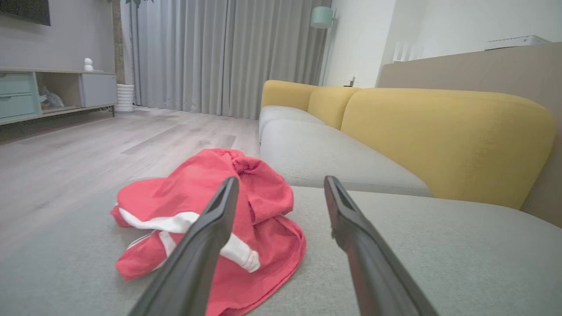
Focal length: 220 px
> If you measured straight from the point at [153, 145] to the point at [128, 132] with a ruler, what would you get (metres)? Use a full sentence.
The real-world distance between the point at [153, 145] and the point at [128, 132] is approximately 0.47 m.
> In this image, which is closer: the point at [322, 152] or the point at [214, 104]? Use a full sentence.
The nearer to the camera, of the point at [322, 152] and the point at [214, 104], is the point at [322, 152].
> Could you estimate how far the point at [147, 166] is from the camera (metres)? Use a full sentence.
The camera is separated from the point at [147, 166] by 1.37 m.
> Which sits closer to the camera, the point at [128, 132] or the point at [156, 165], in this frame? Use a full sentence.
Of the point at [128, 132] and the point at [156, 165], the one in front from the camera's view is the point at [156, 165].
> What depth would a depth sensor at the camera report for the point at [310, 91] (metres)? Use a full sentence.
Seen from the camera, the point at [310, 91] lies at a depth of 2.76 m.
